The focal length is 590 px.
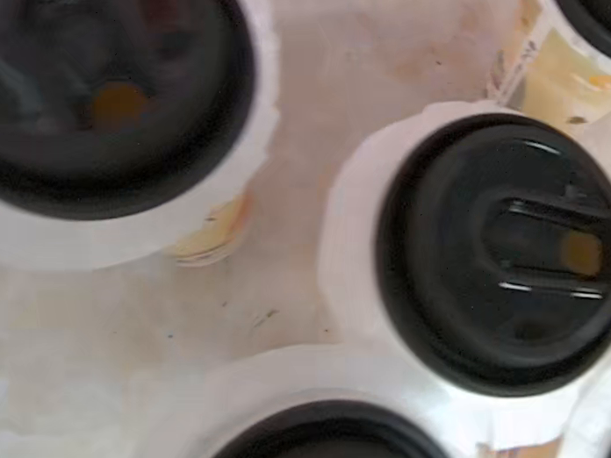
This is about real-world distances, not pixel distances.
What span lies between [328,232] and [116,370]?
197 mm

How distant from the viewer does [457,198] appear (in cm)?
17.5

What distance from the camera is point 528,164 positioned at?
0.177 metres

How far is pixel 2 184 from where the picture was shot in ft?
0.632

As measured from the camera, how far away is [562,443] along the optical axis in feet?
0.589

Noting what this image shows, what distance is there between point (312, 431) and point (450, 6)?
0.317 metres

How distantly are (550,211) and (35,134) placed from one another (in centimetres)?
14.2

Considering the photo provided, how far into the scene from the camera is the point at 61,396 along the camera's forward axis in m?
0.352

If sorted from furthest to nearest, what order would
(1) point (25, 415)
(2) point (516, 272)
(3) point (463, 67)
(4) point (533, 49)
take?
1. (3) point (463, 67)
2. (1) point (25, 415)
3. (4) point (533, 49)
4. (2) point (516, 272)

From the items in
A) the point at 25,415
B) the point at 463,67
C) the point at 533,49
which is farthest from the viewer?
the point at 463,67

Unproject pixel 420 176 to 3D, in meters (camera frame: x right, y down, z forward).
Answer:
(0.036, -0.015, 0.183)

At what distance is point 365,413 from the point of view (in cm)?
17.4

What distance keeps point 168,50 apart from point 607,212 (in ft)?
0.451

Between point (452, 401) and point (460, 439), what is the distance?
1.2 cm

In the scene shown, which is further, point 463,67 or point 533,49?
point 463,67

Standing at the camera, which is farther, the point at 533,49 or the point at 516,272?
the point at 533,49

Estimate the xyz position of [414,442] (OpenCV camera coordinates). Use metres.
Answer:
(0.033, 0.058, 0.173)

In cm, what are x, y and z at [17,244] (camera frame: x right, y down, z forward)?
(-7.4, 0.3, 19.7)

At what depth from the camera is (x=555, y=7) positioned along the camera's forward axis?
216 millimetres

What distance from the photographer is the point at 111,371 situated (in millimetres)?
354

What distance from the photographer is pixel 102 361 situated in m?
0.355
